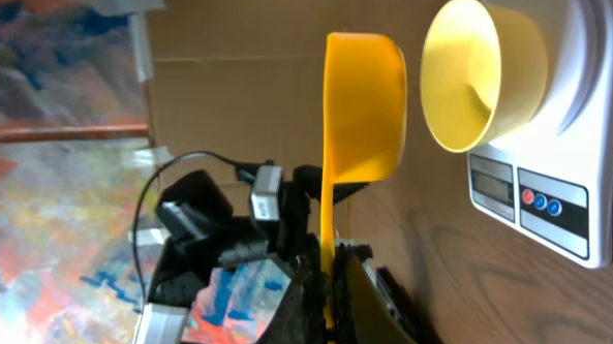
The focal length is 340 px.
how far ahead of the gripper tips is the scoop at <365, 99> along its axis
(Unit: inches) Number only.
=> 1.2
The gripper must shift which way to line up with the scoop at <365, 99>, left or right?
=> right
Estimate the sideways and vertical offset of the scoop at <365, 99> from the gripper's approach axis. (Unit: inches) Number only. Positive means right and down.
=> [0.6, -1.7]
